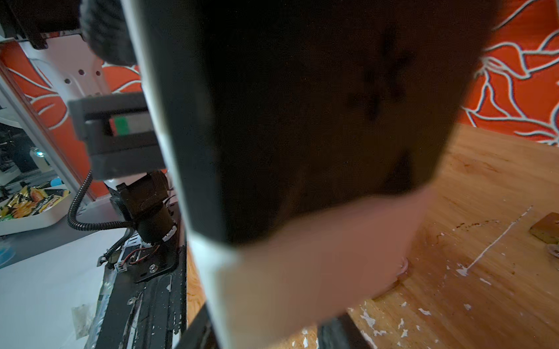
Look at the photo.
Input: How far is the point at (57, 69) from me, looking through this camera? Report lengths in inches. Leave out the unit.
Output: 9.8
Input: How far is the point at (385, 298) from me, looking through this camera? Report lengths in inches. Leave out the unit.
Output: 11.0
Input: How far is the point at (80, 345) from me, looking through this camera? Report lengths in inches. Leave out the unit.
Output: 11.9
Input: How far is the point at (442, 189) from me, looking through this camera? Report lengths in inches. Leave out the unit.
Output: 16.1
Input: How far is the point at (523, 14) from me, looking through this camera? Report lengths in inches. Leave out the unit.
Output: 17.5
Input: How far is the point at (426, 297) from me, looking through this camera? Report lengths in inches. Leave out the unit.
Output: 10.8
